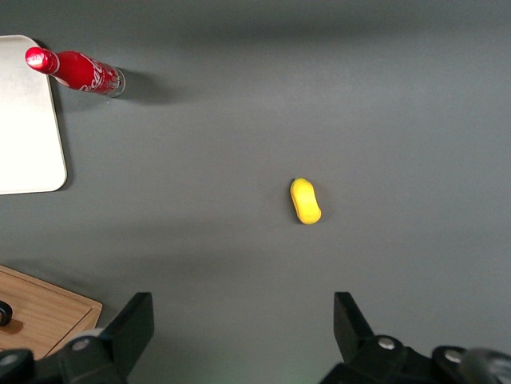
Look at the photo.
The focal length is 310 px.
Query: In pixel coordinates, is x of the red bottle at (75, 70) minus x of the yellow lemon negative or positive?
Result: Negative.
Query: If the yellow lemon tows the red bottle at (75, 70) behind it, which way is the pair heading in the image, left or right?
Result: Right.
Query: If the items were listed from top to bottom as they appear in the image, would the yellow lemon come after the red bottle at (75, 70)?
Result: Yes.
Query: Sorting by position in the frame with the highest in the image listed first, which of the red bottle at (75, 70) or the yellow lemon comes first?
Result: The red bottle.
